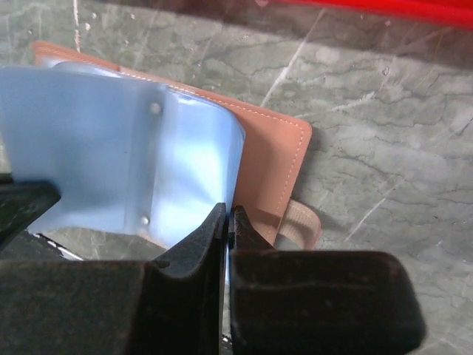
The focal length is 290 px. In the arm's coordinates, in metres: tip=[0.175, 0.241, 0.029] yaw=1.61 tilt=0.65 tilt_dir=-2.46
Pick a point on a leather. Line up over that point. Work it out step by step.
Leather: at (278, 137)
Spot straight below the gripper: (247, 196)
Offset right in the picture ≈ 0.015 m
Offset up in the picture ≈ 0.035 m
Picture right, in the arm's axes = (cos(yaw), sin(yaw)) = (cos(1.61), sin(1.61)) = (-0.039, 0.999)
Picture up, in the arm's axes = (-sin(yaw), cos(yaw)) = (-0.999, -0.039)
Move = offset right × picture right + offset up × picture up = 0.015 × (-0.039, 0.999) + 0.035 × (-0.999, -0.039) = (-0.036, 0.014) m
Target = tip + move = (0.175, 0.241) + (-0.036, 0.014) = (0.139, 0.255) m
Distance to move = √((-0.036)² + 0.014²) = 0.039 m
Already lined up (within 0.02 m)? 0.039 ≥ 0.02, so no
